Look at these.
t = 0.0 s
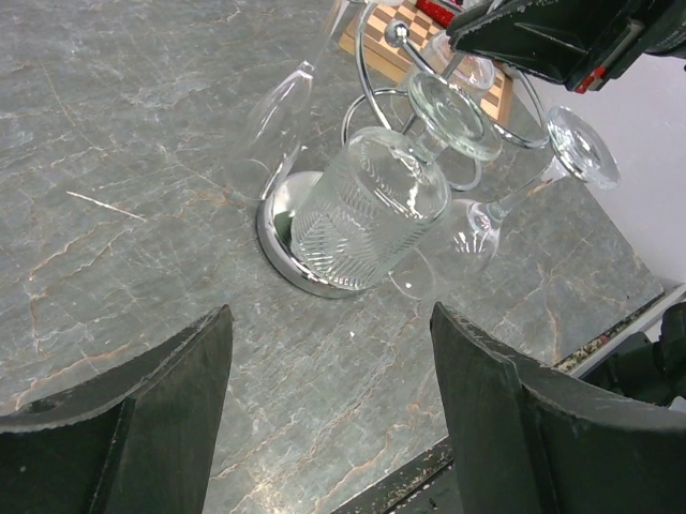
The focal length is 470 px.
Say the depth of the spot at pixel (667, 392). 511mm
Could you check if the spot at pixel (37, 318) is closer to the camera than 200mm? no
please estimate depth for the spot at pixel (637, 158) 766mm
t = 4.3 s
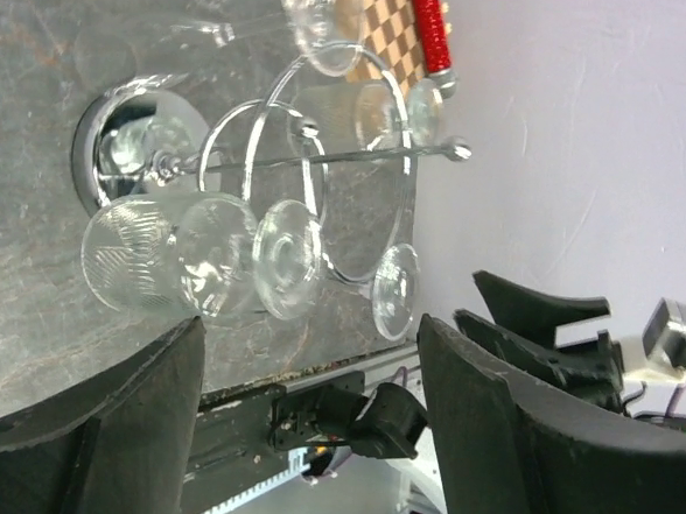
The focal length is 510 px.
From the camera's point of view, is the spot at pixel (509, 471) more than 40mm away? yes
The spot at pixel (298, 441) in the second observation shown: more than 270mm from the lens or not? yes
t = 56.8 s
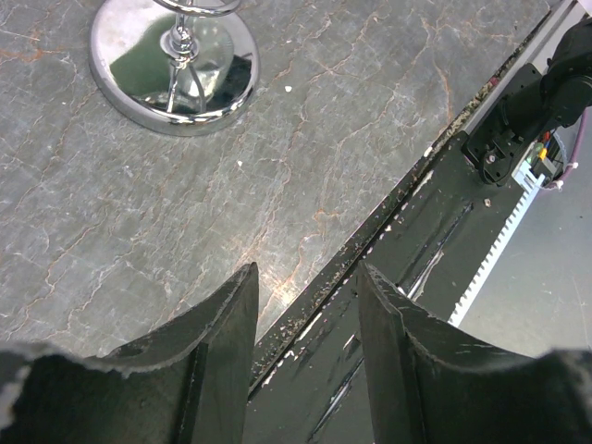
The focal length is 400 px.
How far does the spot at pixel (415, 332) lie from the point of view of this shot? 84mm
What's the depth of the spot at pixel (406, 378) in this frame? 73mm
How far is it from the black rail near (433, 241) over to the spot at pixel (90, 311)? 327mm
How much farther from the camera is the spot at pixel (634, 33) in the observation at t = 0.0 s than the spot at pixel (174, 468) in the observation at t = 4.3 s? 152mm
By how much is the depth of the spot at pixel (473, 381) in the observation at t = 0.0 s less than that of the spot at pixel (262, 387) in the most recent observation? 228mm
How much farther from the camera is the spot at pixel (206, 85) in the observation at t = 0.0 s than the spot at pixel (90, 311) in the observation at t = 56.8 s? 226mm
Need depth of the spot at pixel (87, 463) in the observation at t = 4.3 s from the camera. 70mm
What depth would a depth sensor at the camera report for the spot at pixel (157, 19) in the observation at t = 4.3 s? 456mm
